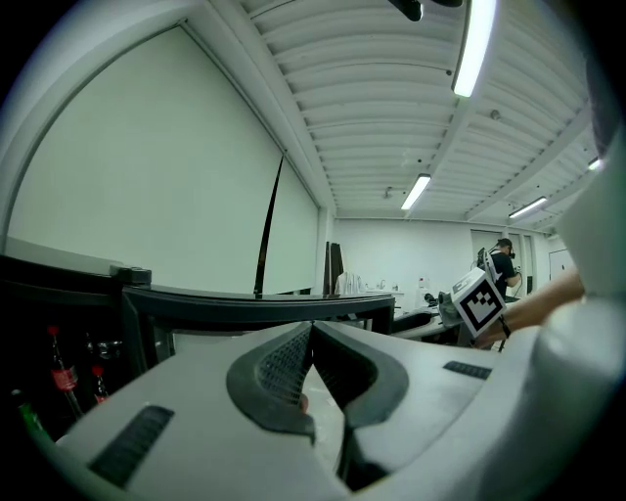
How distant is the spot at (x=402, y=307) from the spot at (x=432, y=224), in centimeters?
Approx. 243.9 centimeters
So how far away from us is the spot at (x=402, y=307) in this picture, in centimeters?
Approx. 322.4 centimeters
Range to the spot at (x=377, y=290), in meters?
Approx. 3.461 meters
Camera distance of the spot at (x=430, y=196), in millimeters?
Approx. 2694 millimeters
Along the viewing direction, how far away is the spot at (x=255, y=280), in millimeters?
Approx. 1464 millimeters
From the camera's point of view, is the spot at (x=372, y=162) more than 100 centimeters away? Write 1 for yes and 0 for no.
1
